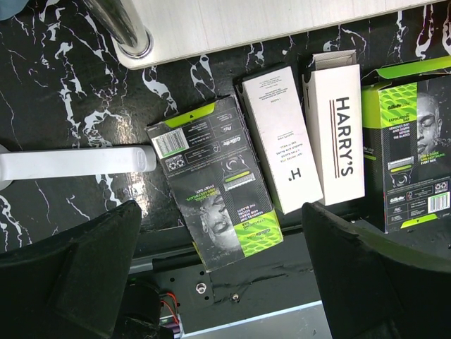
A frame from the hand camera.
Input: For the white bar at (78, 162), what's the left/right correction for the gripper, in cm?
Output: 16.3 left
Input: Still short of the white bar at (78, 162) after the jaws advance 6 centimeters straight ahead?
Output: Yes.
